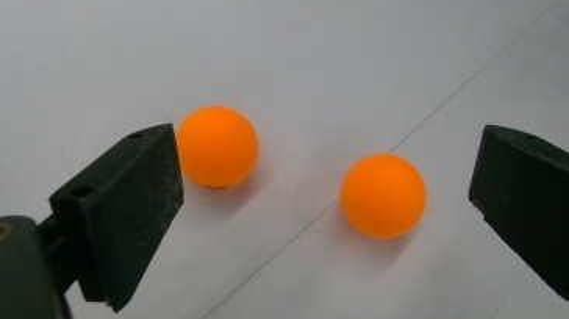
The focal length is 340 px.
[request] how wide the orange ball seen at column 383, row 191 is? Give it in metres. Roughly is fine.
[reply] 0.04 metres.
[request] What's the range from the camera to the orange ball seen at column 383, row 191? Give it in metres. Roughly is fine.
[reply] 0.15 metres.
